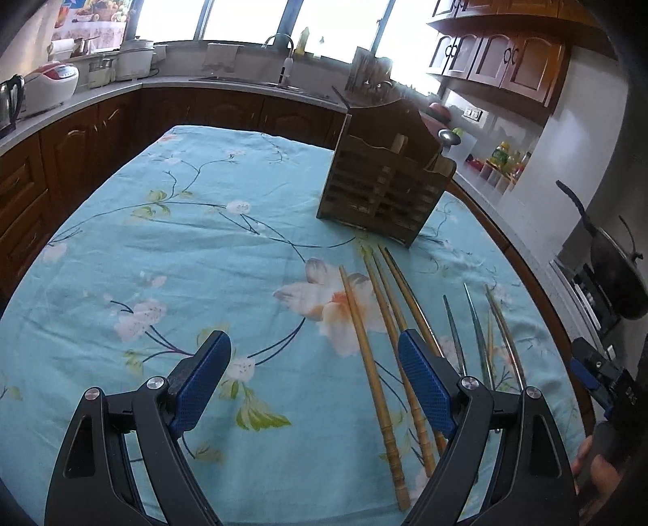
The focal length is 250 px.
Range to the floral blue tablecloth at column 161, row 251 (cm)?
~20.7 centimetres

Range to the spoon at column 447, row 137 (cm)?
~28.4 centimetres

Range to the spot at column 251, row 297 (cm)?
~20.4 centimetres

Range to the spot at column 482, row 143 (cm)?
~111.9 centimetres

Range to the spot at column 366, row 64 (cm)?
~112.3 centimetres

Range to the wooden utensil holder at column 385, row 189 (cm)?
~28.6 centimetres

